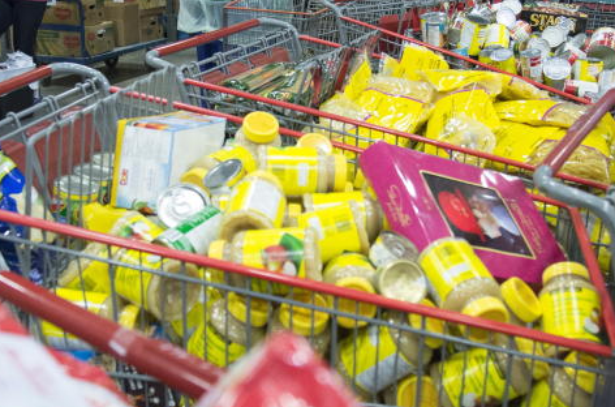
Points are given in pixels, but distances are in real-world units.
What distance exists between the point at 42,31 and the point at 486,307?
6887 mm

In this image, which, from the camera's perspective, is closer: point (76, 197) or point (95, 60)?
point (76, 197)

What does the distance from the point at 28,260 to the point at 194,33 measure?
532cm

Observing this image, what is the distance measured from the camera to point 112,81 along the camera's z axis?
8.05m

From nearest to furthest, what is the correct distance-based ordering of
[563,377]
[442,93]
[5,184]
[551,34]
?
[563,377], [5,184], [442,93], [551,34]

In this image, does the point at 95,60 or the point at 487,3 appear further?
the point at 95,60

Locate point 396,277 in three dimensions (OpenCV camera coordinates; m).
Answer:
(0.21, 0.18, 2.02)

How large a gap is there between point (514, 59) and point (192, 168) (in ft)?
7.92

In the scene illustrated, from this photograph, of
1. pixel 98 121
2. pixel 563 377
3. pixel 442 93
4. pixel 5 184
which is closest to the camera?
pixel 563 377

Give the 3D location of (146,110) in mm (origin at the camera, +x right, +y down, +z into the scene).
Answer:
(-577, -335, 2966)

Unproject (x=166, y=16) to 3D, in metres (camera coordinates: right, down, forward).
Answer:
(-1.59, -2.10, 9.23)

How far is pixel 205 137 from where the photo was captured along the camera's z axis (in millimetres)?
2632

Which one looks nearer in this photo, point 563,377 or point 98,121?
point 563,377

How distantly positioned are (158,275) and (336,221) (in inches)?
20.9

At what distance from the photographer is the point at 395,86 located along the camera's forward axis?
354 cm

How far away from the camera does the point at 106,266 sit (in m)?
2.10

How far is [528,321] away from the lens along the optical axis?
80.2 inches

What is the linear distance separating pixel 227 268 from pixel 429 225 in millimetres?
703

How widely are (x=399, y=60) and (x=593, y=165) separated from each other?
1640 mm

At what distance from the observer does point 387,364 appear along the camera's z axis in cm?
192

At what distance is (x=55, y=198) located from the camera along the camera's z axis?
2.64m

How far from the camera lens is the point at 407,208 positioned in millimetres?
2225

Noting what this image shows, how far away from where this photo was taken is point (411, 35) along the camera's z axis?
488cm
